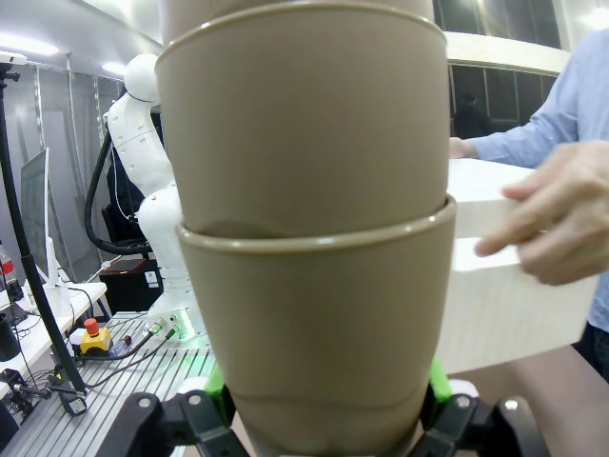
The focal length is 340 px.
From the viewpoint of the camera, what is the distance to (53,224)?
3.112m

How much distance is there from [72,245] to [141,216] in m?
3.693

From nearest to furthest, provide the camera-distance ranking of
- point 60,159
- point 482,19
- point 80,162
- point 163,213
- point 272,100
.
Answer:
point 272,100, point 163,213, point 60,159, point 80,162, point 482,19

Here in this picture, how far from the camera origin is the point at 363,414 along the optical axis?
0.077m

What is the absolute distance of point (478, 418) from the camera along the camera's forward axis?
7.9 centimetres

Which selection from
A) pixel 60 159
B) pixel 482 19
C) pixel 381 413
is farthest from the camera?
pixel 482 19

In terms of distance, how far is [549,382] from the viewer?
368 millimetres

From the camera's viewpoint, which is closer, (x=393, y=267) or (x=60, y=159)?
(x=393, y=267)

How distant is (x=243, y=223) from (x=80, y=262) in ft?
14.800

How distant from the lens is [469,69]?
520.6cm

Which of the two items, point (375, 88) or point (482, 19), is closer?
point (375, 88)

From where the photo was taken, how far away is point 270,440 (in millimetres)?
86

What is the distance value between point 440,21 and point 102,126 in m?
5.861

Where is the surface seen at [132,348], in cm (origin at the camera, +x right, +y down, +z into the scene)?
(-44.4, 28.1, 77.4)

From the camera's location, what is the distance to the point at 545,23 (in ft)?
14.944

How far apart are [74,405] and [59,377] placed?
0.322ft

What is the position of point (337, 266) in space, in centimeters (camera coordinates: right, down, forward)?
(0.6, 0.5, 6.1)

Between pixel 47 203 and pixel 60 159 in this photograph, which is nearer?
pixel 47 203

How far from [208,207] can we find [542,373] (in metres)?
0.535

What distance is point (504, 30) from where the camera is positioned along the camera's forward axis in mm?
4762

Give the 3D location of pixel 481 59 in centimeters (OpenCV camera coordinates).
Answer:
(326.5, -333.4, 503.4)

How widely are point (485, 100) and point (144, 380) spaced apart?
267.14 inches

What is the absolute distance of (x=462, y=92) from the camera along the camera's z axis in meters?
5.386
